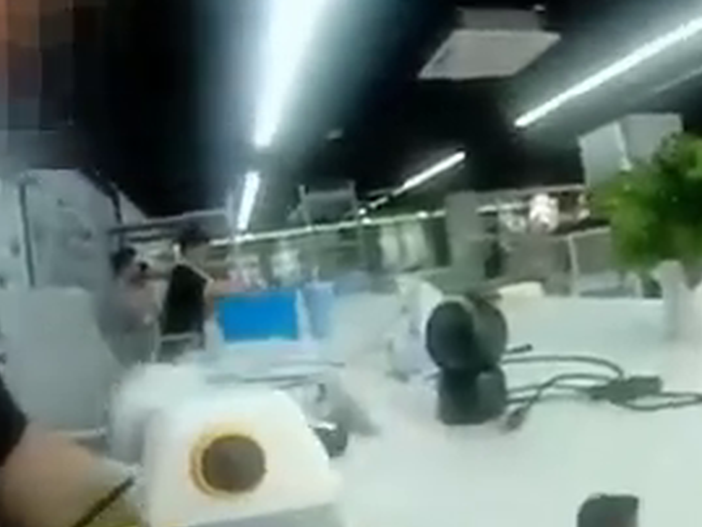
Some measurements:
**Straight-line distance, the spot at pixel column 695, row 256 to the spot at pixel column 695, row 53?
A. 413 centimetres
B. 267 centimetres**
A. 413 centimetres

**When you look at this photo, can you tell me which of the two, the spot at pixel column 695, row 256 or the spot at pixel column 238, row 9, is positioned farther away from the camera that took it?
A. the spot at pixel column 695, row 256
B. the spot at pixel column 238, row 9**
B. the spot at pixel column 238, row 9

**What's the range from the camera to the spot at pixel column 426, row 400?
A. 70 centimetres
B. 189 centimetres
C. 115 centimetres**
A. 70 centimetres

